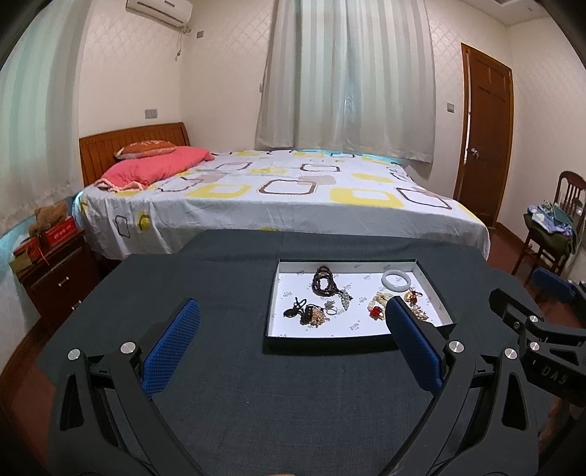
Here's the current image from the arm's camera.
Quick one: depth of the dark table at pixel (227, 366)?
Looks like 285 mm.

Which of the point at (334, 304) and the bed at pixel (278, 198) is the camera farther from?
Looks like the bed at pixel (278, 198).

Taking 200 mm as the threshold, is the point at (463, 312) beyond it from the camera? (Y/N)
Y

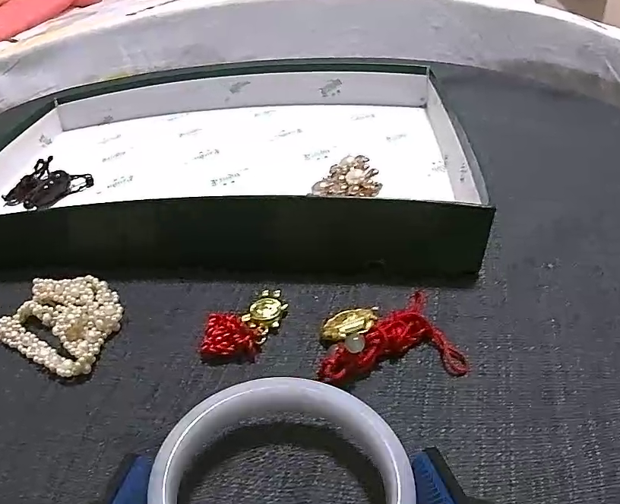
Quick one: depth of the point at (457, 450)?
Looks like 129 mm.

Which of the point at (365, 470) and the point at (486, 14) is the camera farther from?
Looks like the point at (486, 14).

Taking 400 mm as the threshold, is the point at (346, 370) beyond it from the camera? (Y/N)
N

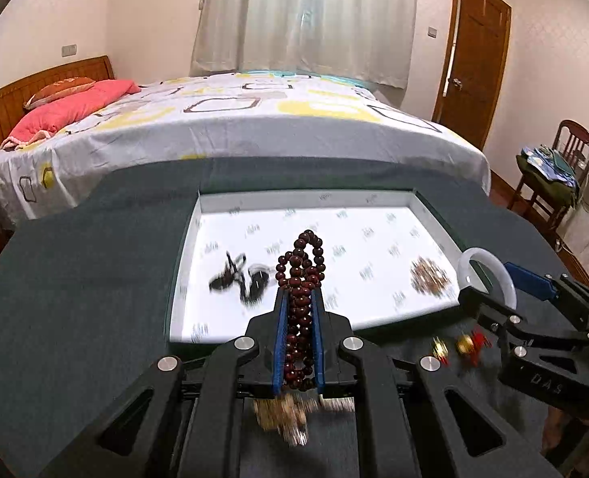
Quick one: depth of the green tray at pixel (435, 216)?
Looks like 315 mm.

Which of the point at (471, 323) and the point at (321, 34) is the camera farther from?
Looks like the point at (321, 34).

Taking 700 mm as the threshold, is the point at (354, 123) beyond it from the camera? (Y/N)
N

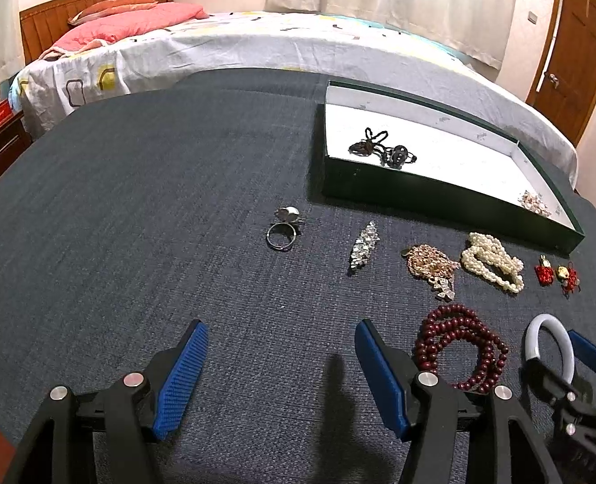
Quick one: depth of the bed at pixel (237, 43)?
Looks like 507 mm.

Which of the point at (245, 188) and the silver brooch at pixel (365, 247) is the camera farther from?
Looks like the point at (245, 188).

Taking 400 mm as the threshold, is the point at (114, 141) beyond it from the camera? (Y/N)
N

